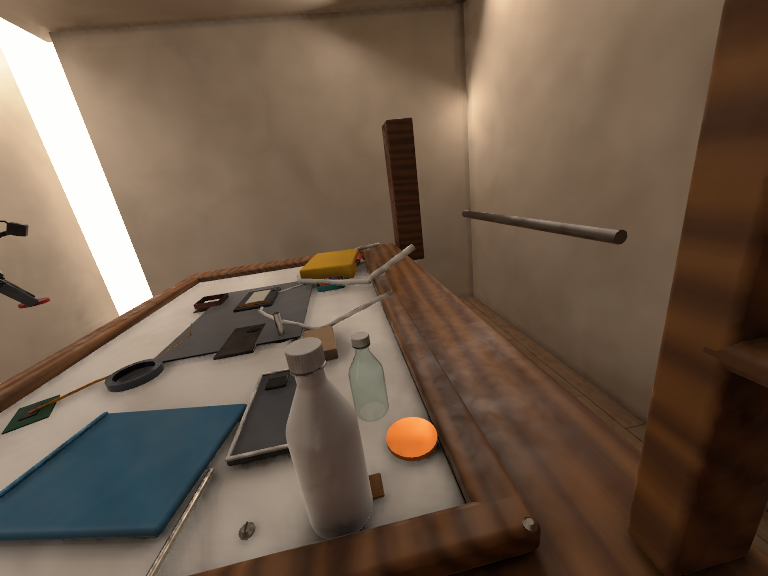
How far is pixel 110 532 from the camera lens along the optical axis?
1.059 ft

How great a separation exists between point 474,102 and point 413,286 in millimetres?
1915

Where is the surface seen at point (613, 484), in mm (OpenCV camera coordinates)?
(246, 211, 323)

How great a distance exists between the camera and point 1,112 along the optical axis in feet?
6.149

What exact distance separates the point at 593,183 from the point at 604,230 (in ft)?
3.534

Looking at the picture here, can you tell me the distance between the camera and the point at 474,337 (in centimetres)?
65.3

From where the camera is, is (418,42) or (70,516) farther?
(418,42)

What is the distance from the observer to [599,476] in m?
0.333

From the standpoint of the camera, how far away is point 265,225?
2389mm

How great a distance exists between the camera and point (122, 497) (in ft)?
1.180

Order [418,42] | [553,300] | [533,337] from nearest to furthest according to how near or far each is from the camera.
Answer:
[553,300] < [533,337] < [418,42]

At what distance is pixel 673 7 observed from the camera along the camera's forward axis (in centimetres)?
93.7

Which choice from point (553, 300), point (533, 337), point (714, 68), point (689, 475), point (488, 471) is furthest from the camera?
point (533, 337)

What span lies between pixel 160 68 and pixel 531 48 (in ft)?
7.560

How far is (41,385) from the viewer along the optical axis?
26.66 inches

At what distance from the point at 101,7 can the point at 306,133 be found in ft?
4.076

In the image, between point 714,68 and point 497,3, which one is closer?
point 714,68

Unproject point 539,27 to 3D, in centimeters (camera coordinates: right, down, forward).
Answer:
(76.9, -128.9, 148.9)

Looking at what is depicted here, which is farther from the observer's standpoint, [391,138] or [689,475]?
[391,138]

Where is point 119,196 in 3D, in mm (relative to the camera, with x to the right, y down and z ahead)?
(-1914, -662, 2178)

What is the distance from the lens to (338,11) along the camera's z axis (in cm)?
205.2

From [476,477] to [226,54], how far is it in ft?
8.951

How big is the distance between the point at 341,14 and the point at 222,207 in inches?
62.71
